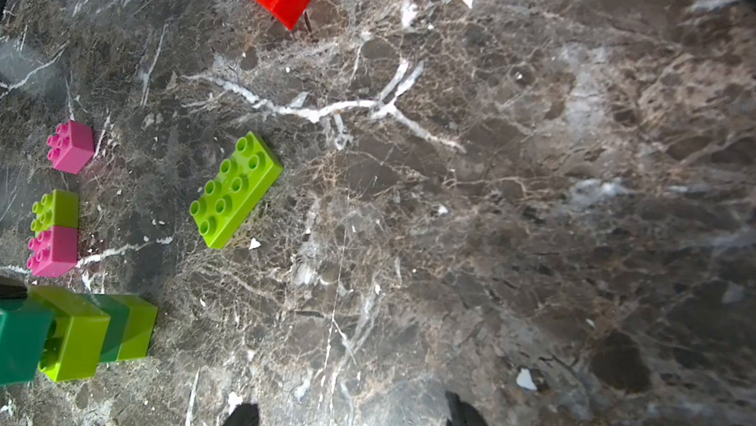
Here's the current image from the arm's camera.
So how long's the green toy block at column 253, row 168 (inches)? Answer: roughly 2.5in
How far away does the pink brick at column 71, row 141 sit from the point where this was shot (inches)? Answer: roughly 12.8in
